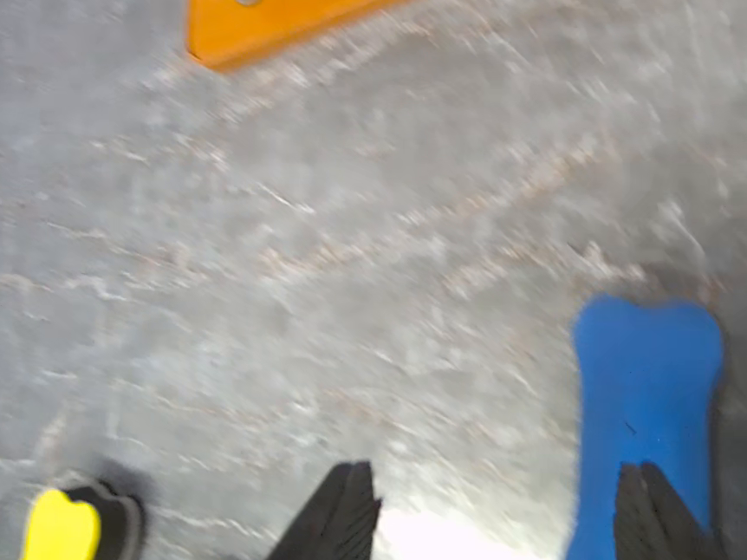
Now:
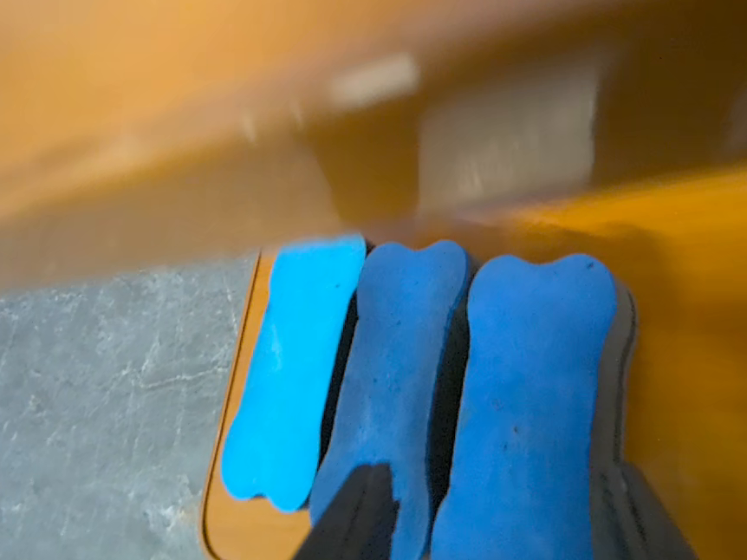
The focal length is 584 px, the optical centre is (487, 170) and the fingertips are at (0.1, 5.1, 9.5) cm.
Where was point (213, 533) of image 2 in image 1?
[201, 48]
